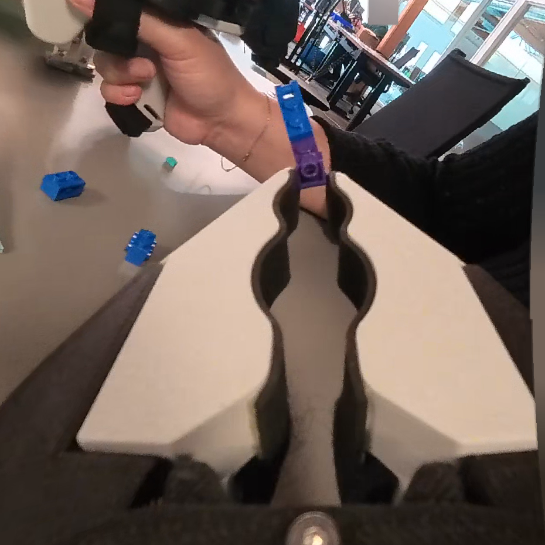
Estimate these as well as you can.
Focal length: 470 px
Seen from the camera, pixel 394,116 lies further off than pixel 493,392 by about 104.1 cm.
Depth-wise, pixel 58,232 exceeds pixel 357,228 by 11.8 cm.
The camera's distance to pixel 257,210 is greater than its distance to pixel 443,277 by 2.2 cm.
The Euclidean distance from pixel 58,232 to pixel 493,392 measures 20.3 cm.
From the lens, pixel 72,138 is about 28.7 cm away.
